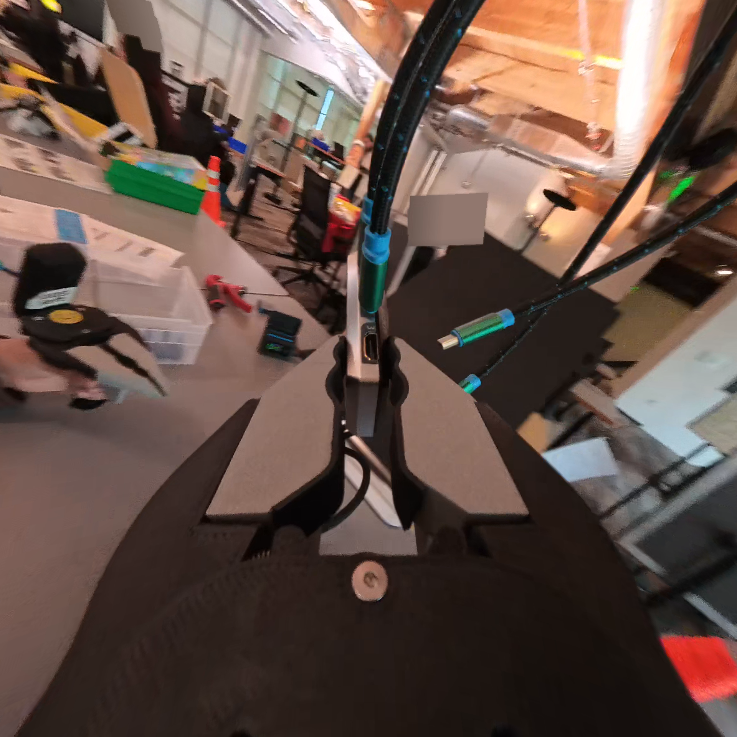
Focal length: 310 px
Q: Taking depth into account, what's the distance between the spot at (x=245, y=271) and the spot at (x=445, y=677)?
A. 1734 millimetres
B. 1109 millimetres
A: B. 1109 millimetres
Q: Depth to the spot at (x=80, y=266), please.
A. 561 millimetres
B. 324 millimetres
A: B. 324 millimetres
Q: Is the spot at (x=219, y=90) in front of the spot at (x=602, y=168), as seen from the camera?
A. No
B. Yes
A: B. Yes
